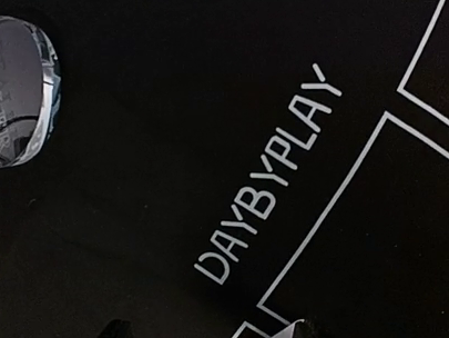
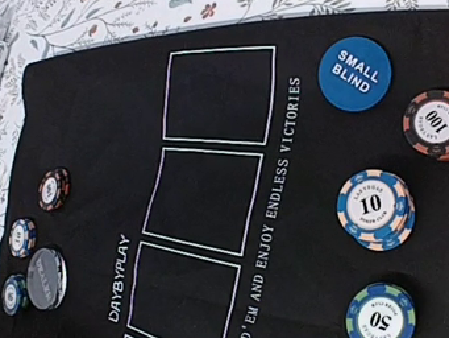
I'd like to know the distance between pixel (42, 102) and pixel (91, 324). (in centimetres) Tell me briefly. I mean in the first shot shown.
The estimated distance from pixel (91, 324) to pixel (42, 102) is 8 centimeters.
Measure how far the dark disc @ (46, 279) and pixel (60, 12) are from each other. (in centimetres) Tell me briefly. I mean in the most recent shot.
Between the dark disc @ (46, 279) and pixel (60, 12), the distance is 35 centimeters.
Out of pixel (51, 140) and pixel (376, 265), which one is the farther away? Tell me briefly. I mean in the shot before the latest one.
Of pixel (51, 140) and pixel (376, 265), the one with the larger depth is pixel (51, 140).
